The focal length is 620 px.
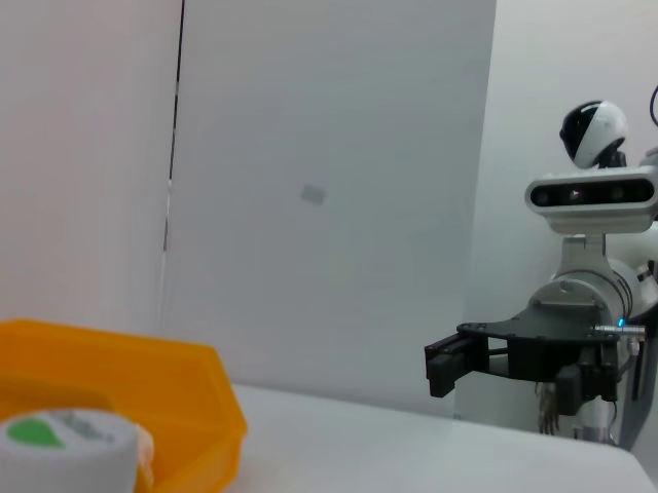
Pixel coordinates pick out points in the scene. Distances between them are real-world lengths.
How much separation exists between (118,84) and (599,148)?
65.97 inches

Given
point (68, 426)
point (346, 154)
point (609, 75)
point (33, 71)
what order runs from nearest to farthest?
point (68, 426) < point (33, 71) < point (346, 154) < point (609, 75)

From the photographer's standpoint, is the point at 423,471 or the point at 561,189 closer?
the point at 561,189

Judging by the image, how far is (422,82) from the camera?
2.507 ft

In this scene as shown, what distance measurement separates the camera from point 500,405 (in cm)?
245.7

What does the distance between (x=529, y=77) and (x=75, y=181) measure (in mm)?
2091

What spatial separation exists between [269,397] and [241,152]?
0.314 meters

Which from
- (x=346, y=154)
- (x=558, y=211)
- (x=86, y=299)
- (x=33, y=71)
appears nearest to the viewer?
(x=558, y=211)

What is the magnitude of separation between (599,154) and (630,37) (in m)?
0.627

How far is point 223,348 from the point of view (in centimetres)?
82.0

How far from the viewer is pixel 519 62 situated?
2376 millimetres

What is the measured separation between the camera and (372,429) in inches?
26.73

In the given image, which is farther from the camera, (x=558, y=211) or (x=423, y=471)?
(x=423, y=471)

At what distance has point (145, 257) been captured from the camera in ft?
2.602

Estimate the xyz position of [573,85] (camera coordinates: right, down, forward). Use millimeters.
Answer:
(928, -606, 2338)

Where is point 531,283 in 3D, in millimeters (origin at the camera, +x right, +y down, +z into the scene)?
(796, 133, 2401)

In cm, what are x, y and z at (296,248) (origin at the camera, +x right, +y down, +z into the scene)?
(-3.3, -0.2, 79.9)

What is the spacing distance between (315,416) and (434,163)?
33.1 cm

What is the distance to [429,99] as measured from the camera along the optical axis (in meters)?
0.762

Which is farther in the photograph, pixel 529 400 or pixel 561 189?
pixel 529 400

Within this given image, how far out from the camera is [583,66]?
232.9 centimetres

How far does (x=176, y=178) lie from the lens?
830 millimetres

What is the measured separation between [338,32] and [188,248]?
1.104 ft
